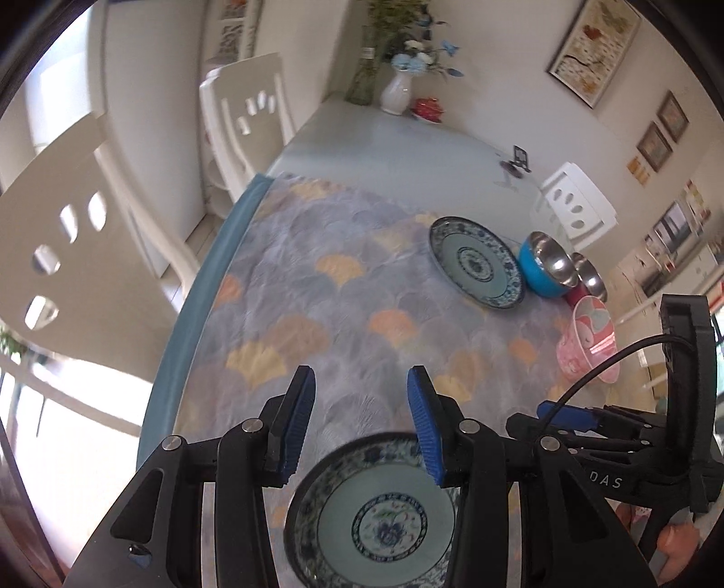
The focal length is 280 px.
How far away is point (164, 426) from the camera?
0.177 meters

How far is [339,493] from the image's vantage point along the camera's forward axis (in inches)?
7.26

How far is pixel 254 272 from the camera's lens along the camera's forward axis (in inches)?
11.19

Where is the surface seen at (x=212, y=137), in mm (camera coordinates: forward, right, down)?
(376, -257, -289)

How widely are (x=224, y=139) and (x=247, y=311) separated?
35.0 centimetres

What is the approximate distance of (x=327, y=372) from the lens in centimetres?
24.8

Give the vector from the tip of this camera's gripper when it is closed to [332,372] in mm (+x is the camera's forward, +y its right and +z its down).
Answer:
(119, -24, 30)

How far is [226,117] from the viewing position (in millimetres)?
379

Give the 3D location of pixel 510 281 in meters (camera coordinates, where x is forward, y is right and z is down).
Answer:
(0.389, 0.237, -0.033)

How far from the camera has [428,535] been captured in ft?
0.575

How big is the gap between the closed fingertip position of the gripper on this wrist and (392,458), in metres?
0.130

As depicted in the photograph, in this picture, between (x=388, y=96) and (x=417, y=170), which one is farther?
(x=388, y=96)

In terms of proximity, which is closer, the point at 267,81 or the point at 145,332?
the point at 145,332

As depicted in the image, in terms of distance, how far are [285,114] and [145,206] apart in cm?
47.5

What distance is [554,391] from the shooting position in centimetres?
30.3

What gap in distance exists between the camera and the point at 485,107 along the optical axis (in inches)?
29.34

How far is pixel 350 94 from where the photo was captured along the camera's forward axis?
718 mm

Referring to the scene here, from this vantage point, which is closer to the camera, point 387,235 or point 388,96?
point 387,235

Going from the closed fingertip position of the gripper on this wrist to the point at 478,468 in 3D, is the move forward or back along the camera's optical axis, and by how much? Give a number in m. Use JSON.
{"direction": "back", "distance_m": 0.074}

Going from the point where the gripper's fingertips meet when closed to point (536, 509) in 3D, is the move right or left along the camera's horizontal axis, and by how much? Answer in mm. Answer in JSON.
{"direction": "right", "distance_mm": 45}

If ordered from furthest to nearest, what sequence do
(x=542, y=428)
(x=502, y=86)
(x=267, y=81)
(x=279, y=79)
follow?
(x=502, y=86), (x=279, y=79), (x=267, y=81), (x=542, y=428)

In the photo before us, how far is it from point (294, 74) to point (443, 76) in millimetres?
491

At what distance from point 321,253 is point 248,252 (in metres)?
0.085

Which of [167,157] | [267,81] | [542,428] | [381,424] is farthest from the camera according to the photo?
[167,157]

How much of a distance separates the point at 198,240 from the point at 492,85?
1.407 metres

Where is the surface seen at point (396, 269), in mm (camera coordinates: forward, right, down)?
(340, 46, -40)

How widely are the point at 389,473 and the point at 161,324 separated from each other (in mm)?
442
